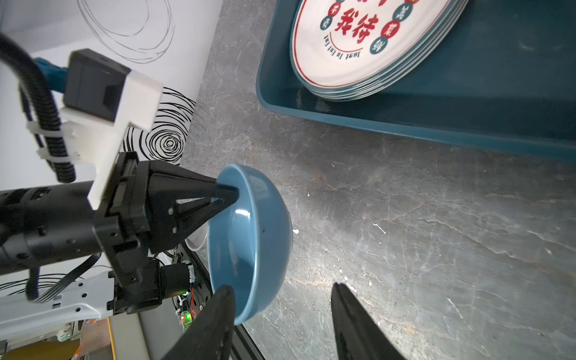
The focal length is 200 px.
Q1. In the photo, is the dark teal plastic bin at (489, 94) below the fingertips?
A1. No.

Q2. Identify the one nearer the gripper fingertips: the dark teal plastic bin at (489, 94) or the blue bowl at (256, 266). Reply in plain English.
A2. The blue bowl.

